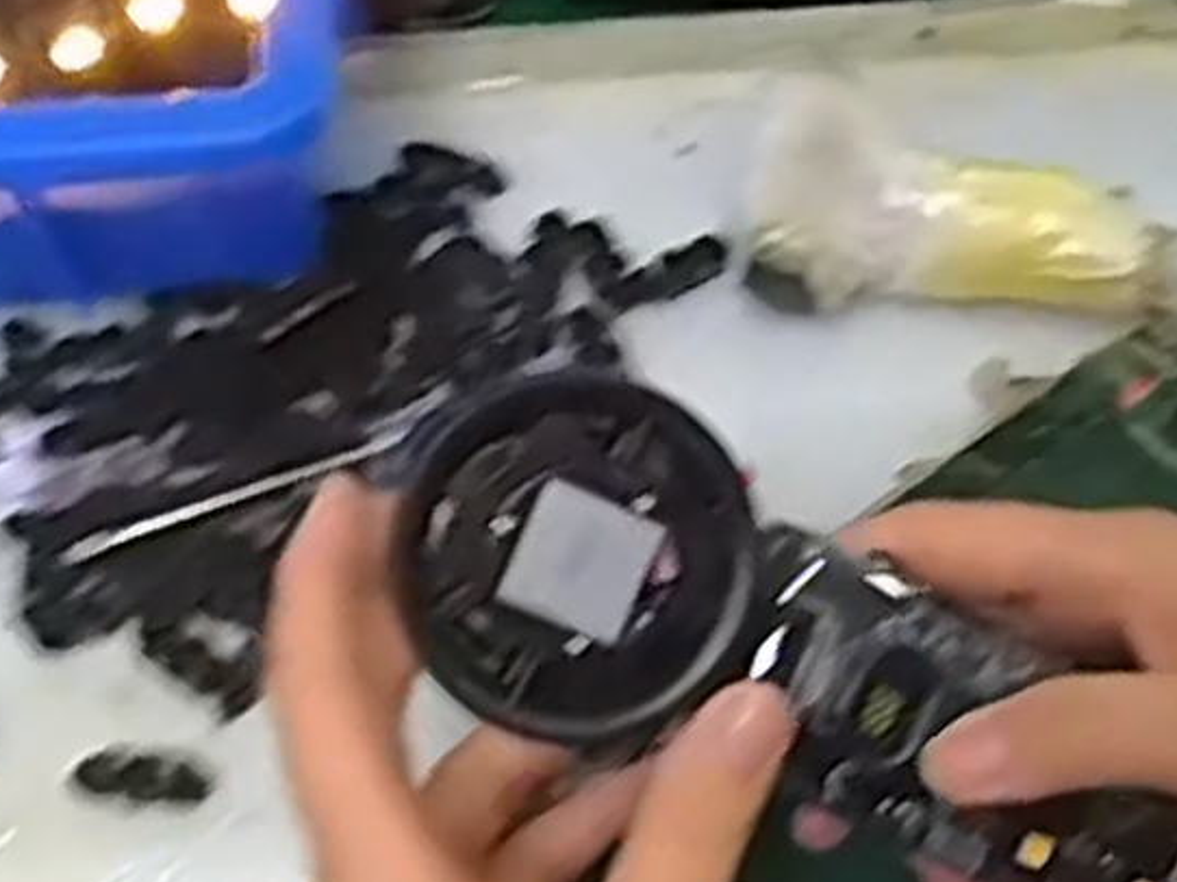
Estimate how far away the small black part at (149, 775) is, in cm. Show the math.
Edge pixels: (70, 773), (212, 784)
Real size ≈ 3.1 cm
Size in the image = √((212 - 70)² + (784 - 773)²) = 142 px
Focal length ≈ 1700 px
Depth = focal length × real size / size in the image = 1700 × 3.1 / 142 = 37.1 cm
